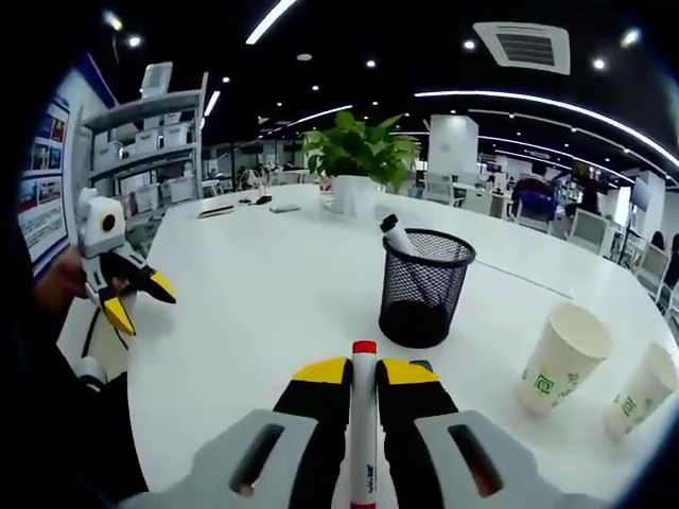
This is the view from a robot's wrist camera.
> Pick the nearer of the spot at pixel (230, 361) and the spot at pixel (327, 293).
The spot at pixel (230, 361).
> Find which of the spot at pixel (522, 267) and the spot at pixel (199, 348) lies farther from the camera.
The spot at pixel (522, 267).
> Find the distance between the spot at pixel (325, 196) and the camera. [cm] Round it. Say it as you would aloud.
Eighty-one centimetres.
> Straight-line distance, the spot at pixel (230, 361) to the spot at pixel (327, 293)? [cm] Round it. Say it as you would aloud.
Sixteen centimetres.
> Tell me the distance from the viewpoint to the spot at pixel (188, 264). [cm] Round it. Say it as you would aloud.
Thirty-five centimetres.
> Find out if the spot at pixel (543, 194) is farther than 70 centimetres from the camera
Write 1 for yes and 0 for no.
1
